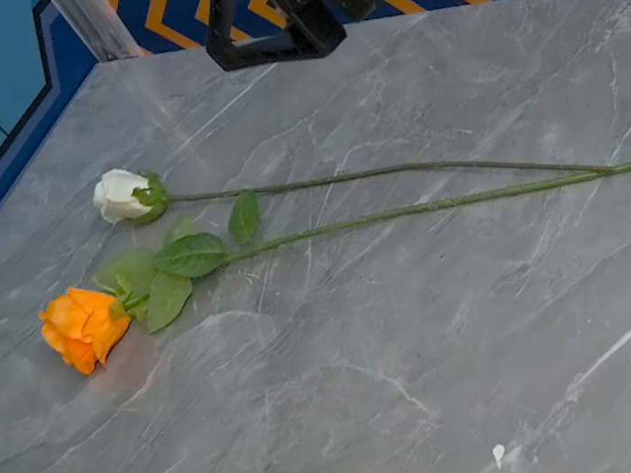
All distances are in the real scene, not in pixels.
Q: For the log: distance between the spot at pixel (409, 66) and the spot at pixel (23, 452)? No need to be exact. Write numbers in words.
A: Forty-seven centimetres
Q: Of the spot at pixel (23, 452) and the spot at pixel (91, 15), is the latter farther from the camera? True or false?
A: True
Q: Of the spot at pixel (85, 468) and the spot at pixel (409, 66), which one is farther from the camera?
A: The spot at pixel (409, 66)
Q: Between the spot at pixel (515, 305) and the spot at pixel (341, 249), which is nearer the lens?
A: The spot at pixel (515, 305)
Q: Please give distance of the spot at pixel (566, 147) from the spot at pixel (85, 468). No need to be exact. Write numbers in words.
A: Forty-four centimetres
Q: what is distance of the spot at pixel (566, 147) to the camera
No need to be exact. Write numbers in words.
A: Forty-seven centimetres
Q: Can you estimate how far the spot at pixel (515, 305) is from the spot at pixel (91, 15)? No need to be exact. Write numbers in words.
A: Seventy-two centimetres
